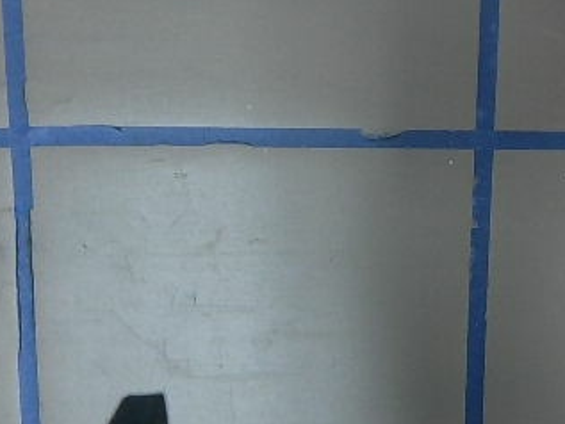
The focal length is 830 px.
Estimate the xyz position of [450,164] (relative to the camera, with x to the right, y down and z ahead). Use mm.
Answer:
(86, -24, 424)

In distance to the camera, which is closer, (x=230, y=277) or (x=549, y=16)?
(x=549, y=16)

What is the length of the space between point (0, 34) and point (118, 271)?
133 millimetres

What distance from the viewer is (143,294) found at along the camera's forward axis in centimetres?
44.6

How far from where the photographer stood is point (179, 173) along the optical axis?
0.435 meters

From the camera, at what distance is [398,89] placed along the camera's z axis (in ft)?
1.379

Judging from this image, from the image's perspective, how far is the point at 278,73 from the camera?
0.423 meters

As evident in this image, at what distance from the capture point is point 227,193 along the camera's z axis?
43.5 centimetres

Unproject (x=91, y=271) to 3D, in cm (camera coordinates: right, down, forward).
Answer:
(-9.9, 3.1, 44.6)

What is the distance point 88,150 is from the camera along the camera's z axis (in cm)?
43.6

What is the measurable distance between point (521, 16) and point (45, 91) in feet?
0.796

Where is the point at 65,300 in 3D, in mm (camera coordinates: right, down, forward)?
(-113, 46, 449)

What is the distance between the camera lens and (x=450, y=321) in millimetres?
437

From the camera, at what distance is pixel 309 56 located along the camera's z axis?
0.421 m

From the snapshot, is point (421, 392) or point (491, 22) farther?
point (421, 392)

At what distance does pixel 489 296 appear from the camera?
1.421 ft

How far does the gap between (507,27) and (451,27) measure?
28mm

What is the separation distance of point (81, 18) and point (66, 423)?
0.213 metres

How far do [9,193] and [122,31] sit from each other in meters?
0.102
